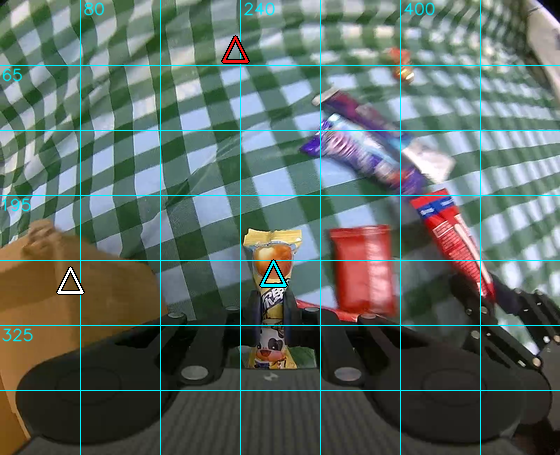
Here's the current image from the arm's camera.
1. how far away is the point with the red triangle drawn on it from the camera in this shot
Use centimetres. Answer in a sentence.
The estimated depth of the point with the red triangle drawn on it from the camera is 27.4 centimetres.
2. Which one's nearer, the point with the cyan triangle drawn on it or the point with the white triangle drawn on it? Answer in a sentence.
Of the point with the cyan triangle drawn on it and the point with the white triangle drawn on it, the one in front from the camera's view is the point with the white triangle drawn on it.
